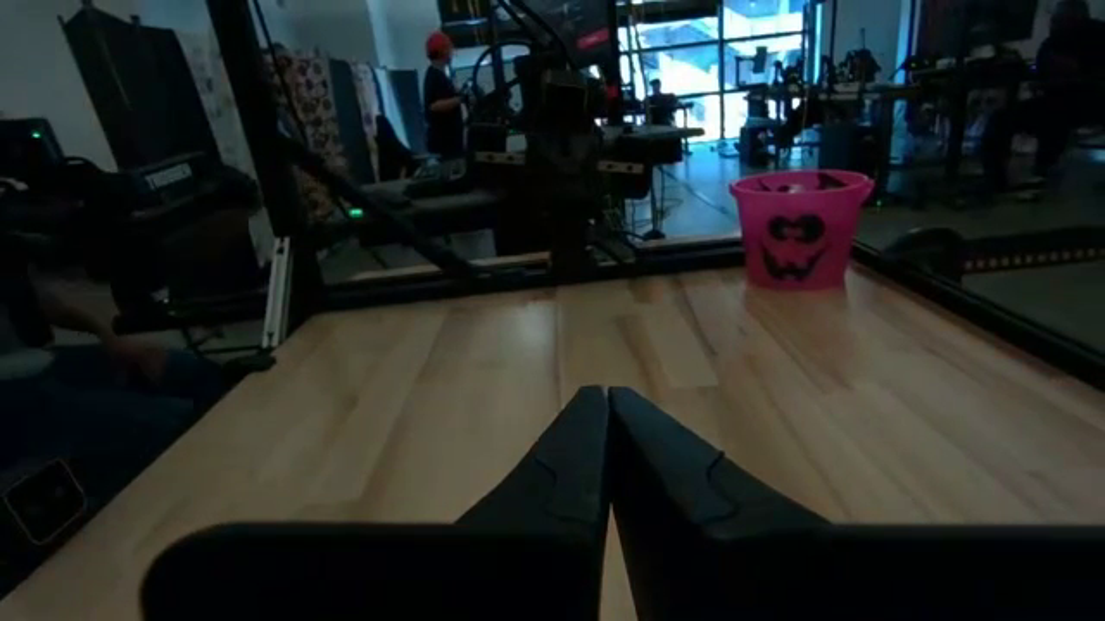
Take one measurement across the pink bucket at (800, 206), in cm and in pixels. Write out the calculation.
Actual size ~ 11.9 cm
Edge pixels: (743, 230), (855, 230)
Size in pixels = 855 - 743 = 112 px
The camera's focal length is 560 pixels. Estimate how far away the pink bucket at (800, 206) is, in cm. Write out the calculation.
Distance = focal length * actual size / size in pixels = 560 * 11.9 / 112 = 59.5 cm
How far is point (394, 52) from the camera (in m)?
4.554
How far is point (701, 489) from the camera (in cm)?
6.6
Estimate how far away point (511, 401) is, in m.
0.479
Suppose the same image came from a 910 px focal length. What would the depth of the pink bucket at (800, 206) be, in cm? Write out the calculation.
Distance = focal length * actual size / size in pixels = 910 * 11.9 / 112 = 96.7 cm
